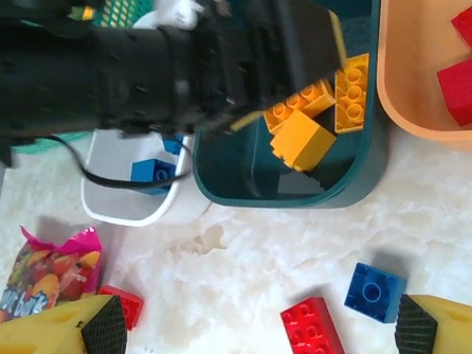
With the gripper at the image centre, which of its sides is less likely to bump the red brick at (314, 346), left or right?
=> left
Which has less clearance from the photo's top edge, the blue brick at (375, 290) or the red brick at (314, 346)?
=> the blue brick
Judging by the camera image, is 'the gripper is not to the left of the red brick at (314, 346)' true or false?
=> false
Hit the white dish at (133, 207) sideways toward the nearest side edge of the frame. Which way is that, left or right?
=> left
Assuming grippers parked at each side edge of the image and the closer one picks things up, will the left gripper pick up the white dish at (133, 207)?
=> yes
